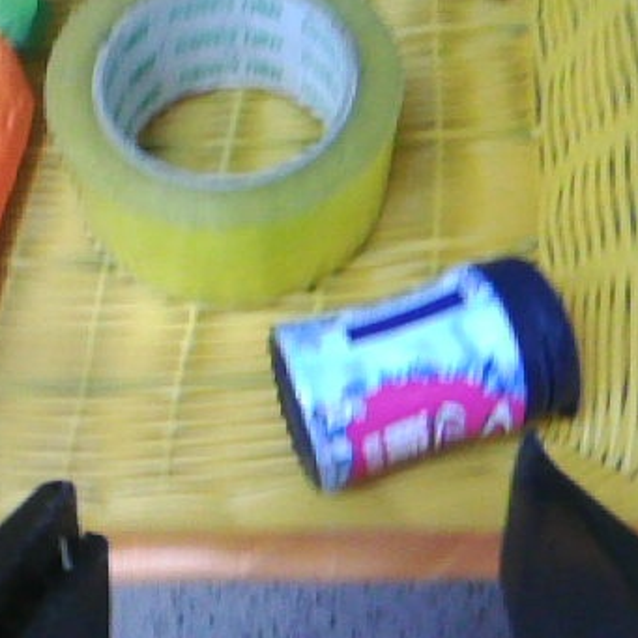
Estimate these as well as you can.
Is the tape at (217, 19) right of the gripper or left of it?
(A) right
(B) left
(B) left
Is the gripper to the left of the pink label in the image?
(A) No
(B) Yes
(B) Yes
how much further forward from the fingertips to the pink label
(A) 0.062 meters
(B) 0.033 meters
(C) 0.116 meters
(C) 0.116 meters
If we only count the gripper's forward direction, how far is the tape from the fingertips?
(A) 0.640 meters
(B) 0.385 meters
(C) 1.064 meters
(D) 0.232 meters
(D) 0.232 meters
